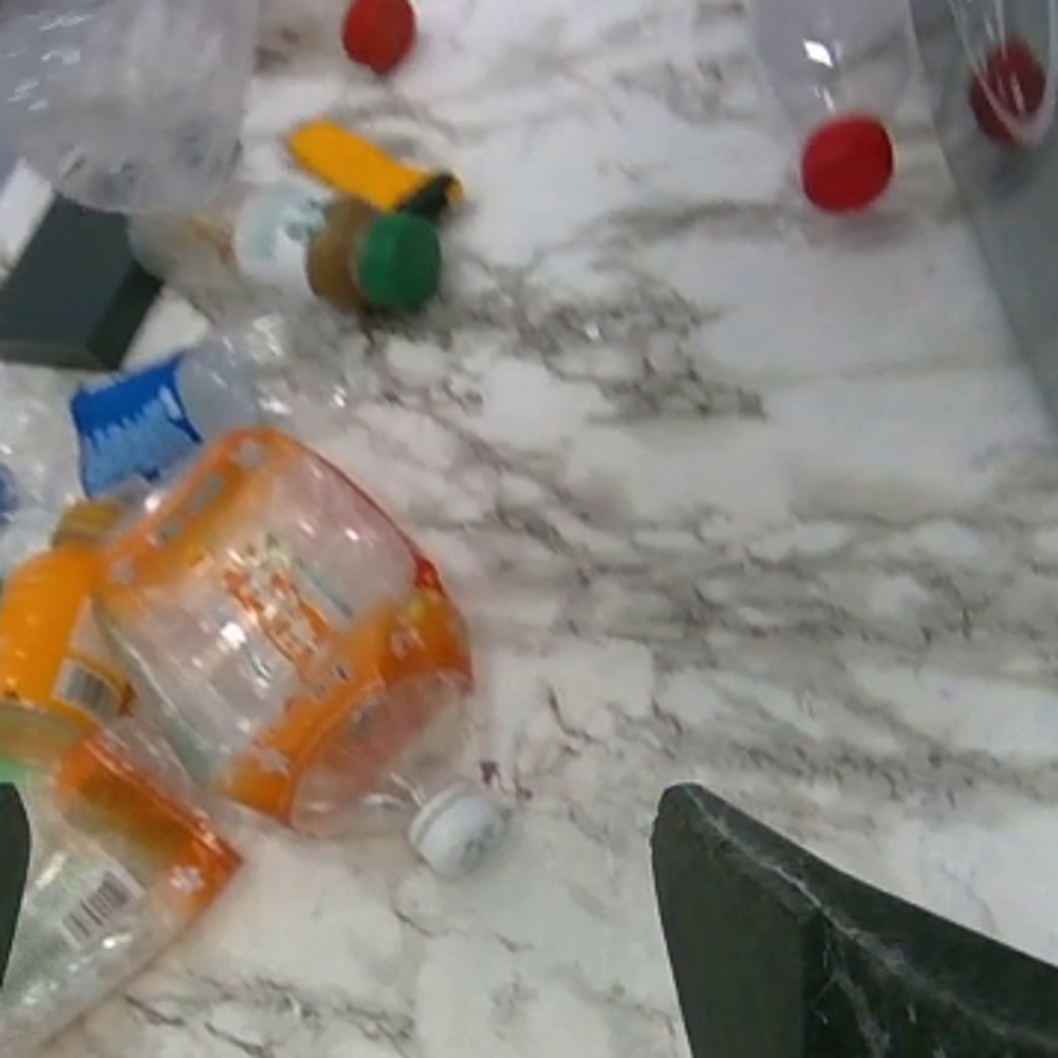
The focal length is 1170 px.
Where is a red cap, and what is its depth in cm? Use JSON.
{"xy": [380, 19], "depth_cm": 60.0}
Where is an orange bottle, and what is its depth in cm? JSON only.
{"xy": [45, 686], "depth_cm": 47.0}
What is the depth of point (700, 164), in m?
0.504
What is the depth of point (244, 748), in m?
0.424
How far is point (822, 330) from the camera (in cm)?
44.3
